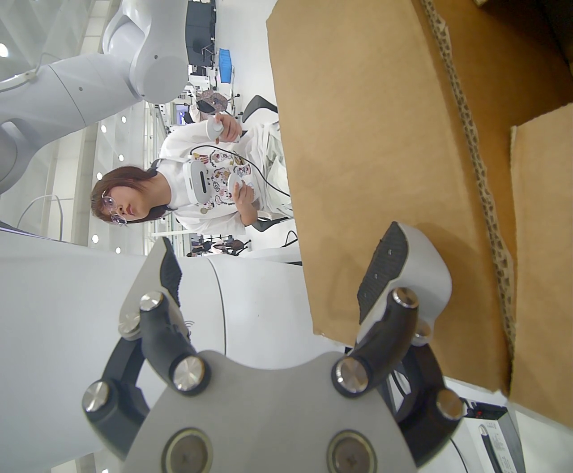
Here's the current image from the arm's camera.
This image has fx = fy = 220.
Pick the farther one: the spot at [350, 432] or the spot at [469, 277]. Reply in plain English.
That would be the spot at [469, 277].

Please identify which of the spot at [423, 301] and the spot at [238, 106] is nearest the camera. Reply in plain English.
Closer: the spot at [423, 301]

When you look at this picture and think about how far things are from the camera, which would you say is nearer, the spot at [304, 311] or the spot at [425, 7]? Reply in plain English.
The spot at [425, 7] is nearer.

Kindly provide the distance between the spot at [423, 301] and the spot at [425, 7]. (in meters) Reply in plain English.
roughly 0.129 m

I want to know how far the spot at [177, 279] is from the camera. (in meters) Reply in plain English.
Estimated at 0.100 m.

